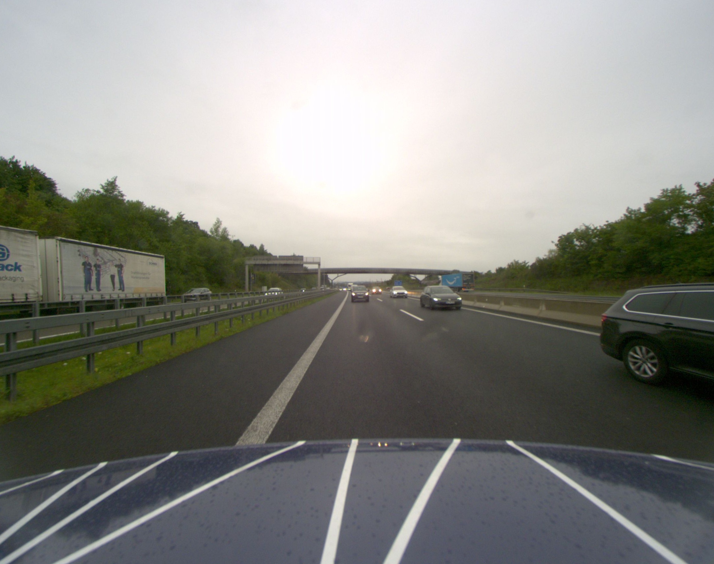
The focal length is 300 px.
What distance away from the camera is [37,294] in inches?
518

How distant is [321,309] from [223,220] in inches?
2506

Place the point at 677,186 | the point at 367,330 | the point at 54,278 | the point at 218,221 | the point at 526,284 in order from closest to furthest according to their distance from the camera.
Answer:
the point at 367,330, the point at 54,278, the point at 677,186, the point at 526,284, the point at 218,221

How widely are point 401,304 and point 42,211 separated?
3653 centimetres

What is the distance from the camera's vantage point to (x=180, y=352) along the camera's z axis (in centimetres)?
786

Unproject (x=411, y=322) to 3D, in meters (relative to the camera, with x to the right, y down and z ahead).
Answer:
(2.38, 1.79, 13.12)

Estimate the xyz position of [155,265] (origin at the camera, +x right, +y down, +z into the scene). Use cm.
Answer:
(-1428, -109, 2127)

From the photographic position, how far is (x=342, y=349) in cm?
796

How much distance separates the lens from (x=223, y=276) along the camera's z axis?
60606mm

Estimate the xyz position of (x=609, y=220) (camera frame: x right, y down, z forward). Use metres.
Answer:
(33.18, -8.05, 40.09)

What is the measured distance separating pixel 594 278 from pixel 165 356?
49.3 metres

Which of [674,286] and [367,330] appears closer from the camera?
[367,330]

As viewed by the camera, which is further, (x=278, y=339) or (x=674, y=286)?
(x=674, y=286)

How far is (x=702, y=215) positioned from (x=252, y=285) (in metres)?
73.4

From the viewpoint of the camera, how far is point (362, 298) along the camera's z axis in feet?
99.8

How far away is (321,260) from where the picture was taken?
66317mm

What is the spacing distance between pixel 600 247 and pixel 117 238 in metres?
67.9

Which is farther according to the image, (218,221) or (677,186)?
(218,221)

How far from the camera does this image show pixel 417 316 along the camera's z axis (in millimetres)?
15590

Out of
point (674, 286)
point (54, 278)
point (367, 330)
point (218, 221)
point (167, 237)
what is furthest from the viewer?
point (218, 221)

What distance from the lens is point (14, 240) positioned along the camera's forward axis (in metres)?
12.4

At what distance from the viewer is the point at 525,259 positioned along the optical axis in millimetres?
65168

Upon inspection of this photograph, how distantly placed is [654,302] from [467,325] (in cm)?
758
